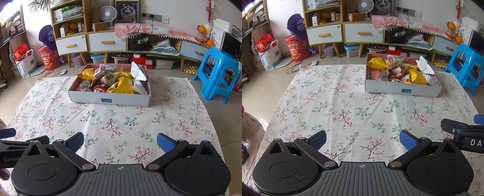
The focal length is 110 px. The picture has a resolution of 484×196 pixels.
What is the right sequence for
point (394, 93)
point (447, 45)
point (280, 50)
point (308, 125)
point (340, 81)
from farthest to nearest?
point (280, 50) > point (447, 45) > point (340, 81) > point (394, 93) > point (308, 125)

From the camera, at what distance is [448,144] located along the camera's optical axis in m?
0.072

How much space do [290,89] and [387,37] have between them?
3.120 feet

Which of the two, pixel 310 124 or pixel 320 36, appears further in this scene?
pixel 320 36

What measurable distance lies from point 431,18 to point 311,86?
57.73 inches

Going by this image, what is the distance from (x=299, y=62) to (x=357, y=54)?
2.322ft

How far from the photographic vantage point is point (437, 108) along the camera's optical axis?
0.298 metres

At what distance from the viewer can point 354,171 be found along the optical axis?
0.178 feet

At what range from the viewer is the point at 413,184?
0.042m

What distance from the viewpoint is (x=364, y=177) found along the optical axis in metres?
0.049

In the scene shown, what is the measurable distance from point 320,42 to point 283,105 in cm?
92.8

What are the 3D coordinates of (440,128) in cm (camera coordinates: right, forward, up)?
(21.1, 25.3, -6.7)

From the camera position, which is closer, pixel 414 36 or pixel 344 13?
pixel 344 13

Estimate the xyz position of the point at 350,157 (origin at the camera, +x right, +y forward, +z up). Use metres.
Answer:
(-0.026, 0.219, -0.113)

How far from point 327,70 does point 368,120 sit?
0.918 ft

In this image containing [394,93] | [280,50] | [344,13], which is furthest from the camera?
[280,50]

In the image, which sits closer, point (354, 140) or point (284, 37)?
point (354, 140)

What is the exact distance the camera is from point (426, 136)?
241 millimetres

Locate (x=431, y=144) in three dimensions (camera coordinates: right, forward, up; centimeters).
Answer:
(5.8, 8.0, -3.5)

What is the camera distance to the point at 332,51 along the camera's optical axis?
1.101 m

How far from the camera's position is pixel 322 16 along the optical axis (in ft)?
2.801

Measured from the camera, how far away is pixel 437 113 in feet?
0.939

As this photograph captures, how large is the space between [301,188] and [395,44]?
3.852 ft
